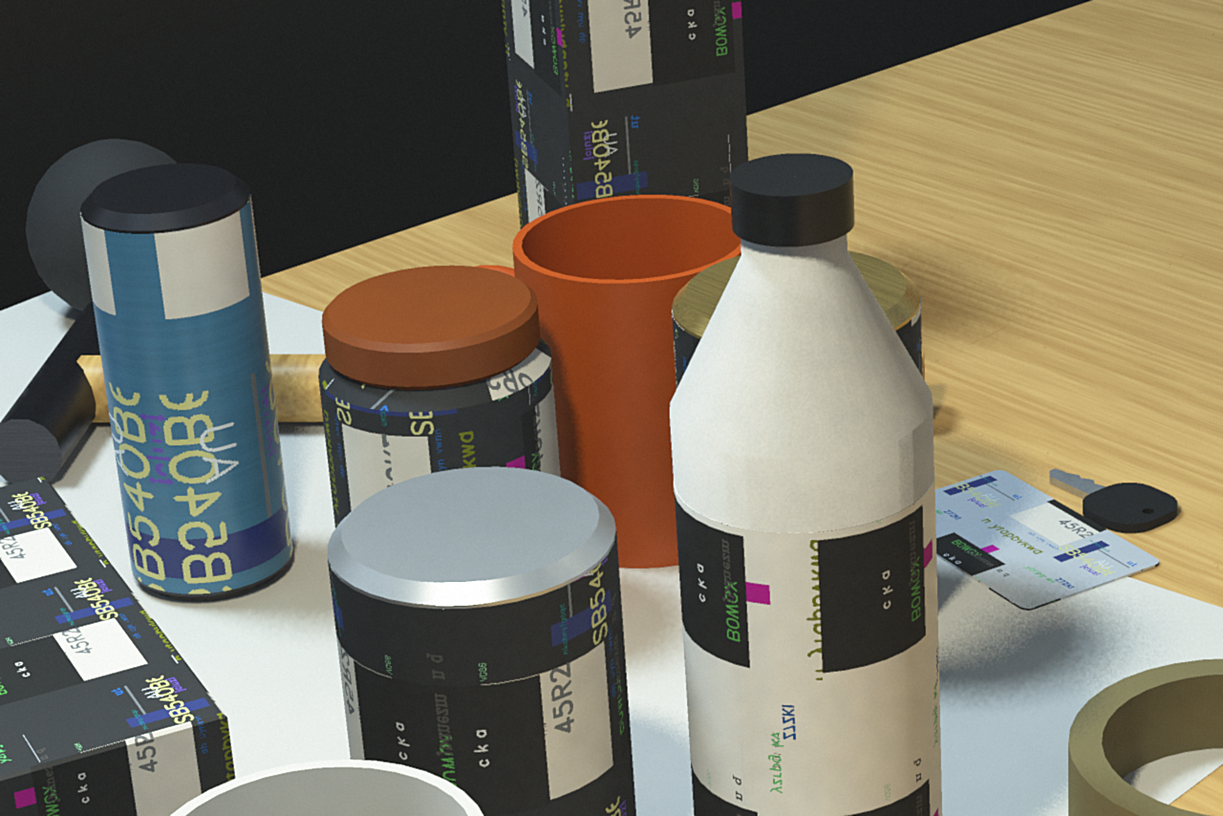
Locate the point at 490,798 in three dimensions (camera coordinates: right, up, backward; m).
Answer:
(-0.030, -0.098, -0.773)

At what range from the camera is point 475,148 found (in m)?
1.66

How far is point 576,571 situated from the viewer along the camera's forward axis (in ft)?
2.50

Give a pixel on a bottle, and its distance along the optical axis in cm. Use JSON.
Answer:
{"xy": [806, 524], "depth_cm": 74.4}

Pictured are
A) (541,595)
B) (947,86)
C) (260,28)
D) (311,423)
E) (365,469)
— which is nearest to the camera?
(541,595)

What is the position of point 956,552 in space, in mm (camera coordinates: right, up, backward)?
(111, -47, -987)

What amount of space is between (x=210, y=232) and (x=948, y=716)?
0.878 ft

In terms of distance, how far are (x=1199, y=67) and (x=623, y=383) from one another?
54.5 centimetres

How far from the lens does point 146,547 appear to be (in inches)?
38.79

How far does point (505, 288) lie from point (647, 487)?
8.6 centimetres

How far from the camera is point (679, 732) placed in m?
0.90

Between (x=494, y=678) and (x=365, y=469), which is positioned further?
(x=365, y=469)

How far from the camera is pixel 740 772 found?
78.0cm

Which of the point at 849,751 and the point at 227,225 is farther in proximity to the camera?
the point at 227,225

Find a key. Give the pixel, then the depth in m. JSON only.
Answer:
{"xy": [1120, 503], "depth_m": 1.007}

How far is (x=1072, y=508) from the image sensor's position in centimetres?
101.3

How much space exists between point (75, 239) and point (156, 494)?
0.759 feet

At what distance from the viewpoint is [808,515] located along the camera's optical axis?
74.3 centimetres

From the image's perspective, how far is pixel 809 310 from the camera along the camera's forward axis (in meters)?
0.74
